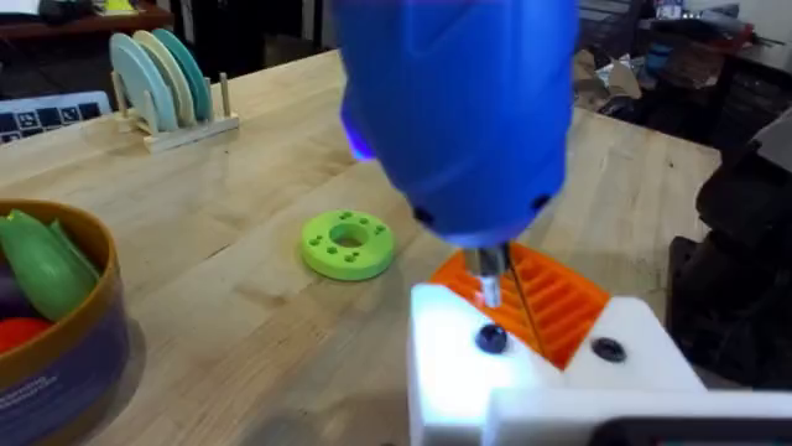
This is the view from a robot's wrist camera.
Quick one: is the green disc under 40 mm wide?
Answer:
no
distance the white holder at x=133, y=119 and the green disc at x=348, y=237
I need it in millimeters. A rough figure will do.
Answer:
Measured in 3D, the distance from the white holder at x=133, y=119 to the green disc at x=348, y=237 is 342 mm.
